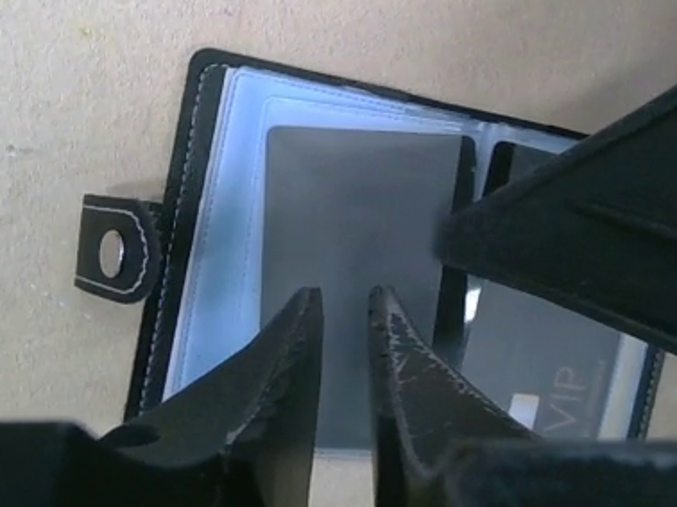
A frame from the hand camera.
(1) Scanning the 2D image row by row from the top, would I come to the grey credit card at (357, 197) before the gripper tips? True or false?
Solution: True.
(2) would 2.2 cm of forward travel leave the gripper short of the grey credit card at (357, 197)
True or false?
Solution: True.
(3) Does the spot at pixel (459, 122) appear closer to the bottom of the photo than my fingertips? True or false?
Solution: False.
